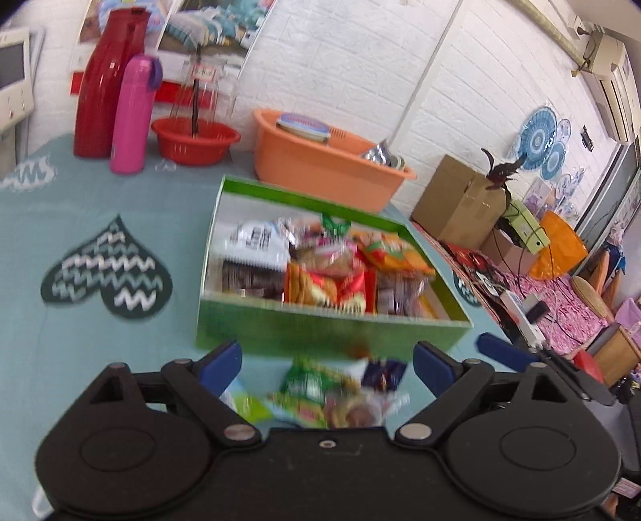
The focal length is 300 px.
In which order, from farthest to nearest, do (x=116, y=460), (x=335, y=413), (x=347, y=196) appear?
(x=347, y=196) → (x=335, y=413) → (x=116, y=460)

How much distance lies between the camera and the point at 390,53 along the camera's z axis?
571 millimetres

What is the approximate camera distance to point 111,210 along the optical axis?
1.017ft

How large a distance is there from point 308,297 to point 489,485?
8.24 inches

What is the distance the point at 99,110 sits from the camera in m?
0.337

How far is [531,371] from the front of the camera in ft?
0.246

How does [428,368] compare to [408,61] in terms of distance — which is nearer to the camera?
[428,368]

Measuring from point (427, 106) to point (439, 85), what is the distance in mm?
74

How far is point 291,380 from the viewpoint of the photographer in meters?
0.220

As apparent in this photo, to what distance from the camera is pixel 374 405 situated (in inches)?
8.27

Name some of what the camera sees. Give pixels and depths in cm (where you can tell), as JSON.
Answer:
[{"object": "air conditioner", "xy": [611, 86]}, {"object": "green box", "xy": [321, 329], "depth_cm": 23.5}]

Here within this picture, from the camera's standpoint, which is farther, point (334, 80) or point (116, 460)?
point (334, 80)

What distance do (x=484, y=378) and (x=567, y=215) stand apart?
78.11 inches

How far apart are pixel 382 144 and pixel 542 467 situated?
54.2 cm

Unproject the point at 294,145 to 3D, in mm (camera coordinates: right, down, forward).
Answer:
(-52, -202, 433)

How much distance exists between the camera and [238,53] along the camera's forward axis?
1.501 ft

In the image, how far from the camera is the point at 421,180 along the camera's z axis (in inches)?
34.84

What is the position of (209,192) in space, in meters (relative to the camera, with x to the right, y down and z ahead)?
(-0.187, -0.128, 0.431)
